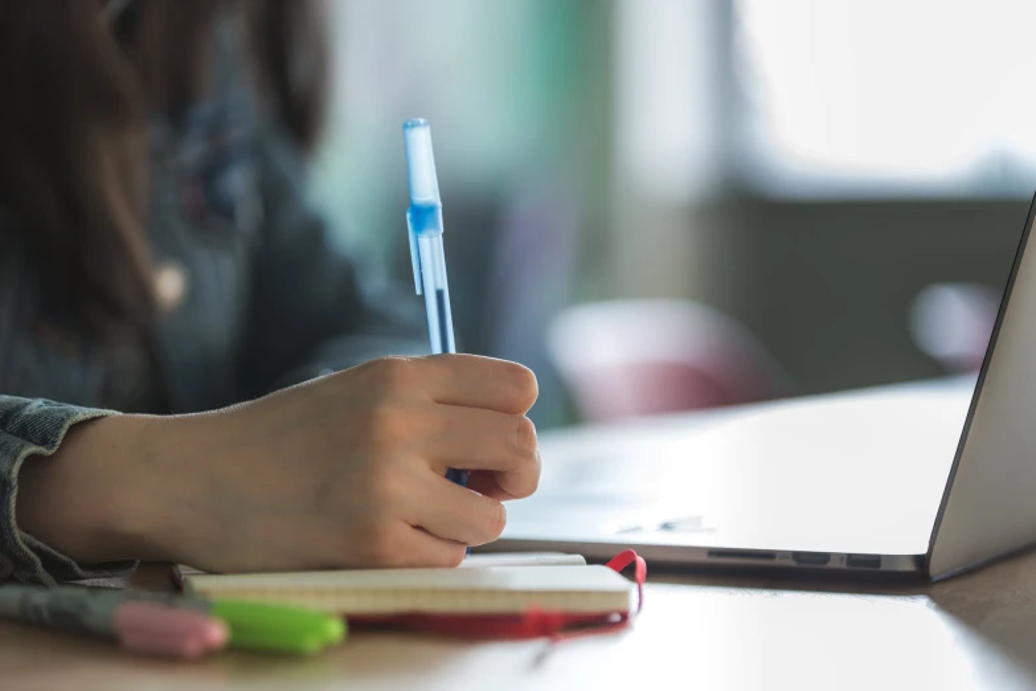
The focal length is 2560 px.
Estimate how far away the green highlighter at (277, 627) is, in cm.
87.1
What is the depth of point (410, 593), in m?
0.901
